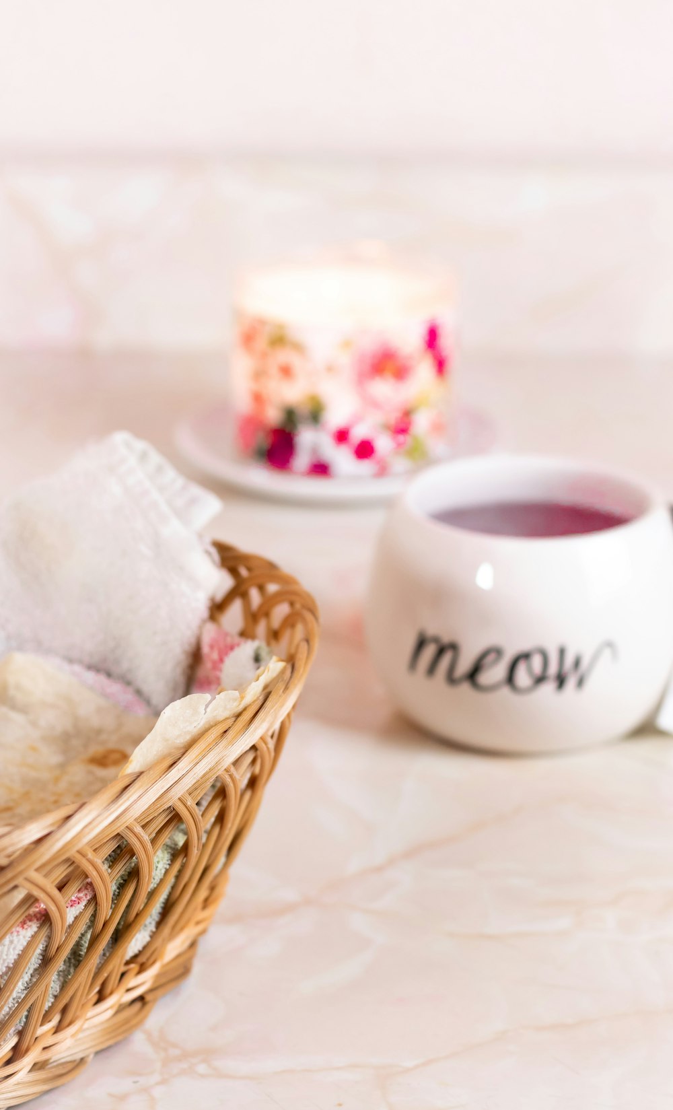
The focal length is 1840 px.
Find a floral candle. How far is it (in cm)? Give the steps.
Pixel: (341, 366)
Edge pixels: (232, 379), (450, 355)
Size in pixels = √((450 − 232)² + (379 − 355)²) = 219 px
Actual size ≈ 9.4 cm
Depth = focal length × actual size ÷ size in pixels = 1840 × 9.4 ÷ 219 = 79.0 cm
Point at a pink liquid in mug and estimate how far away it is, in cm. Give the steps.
Pixel: (529, 518)
Edge pixels: (432, 514), (630, 518)
Size in pixels = √((630 − 432)² + (518 − 514)²) = 198 px
Actual size ≈ 6.9 cm
Depth = focal length × actual size ÷ size in pixels = 1840 × 6.9 ÷ 198 = 64.1 cm
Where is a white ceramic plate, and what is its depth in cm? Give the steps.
Pixel: (285, 487)
Edge pixels: (184, 458), (488, 449)
Size in pixels = √((488 − 184)² + (458 − 449)²) = 304 px
Actual size ≈ 13.4 cm
Depth = focal length × actual size ÷ size in pixels = 1840 × 13.4 ÷ 304 = 81.1 cm
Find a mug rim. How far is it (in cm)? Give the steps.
Pixel: (531, 468)
Edge pixels: (402, 492), (662, 496)
Size in pixels = √((662 − 402)² + (496 − 492)²) = 260 px
Actual size ≈ 8.9 cm
Depth = focal length × actual size ÷ size in pixels = 1840 × 8.9 ÷ 260 = 63.0 cm
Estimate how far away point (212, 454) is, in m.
0.82
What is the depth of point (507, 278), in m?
0.99
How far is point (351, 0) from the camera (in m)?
0.96
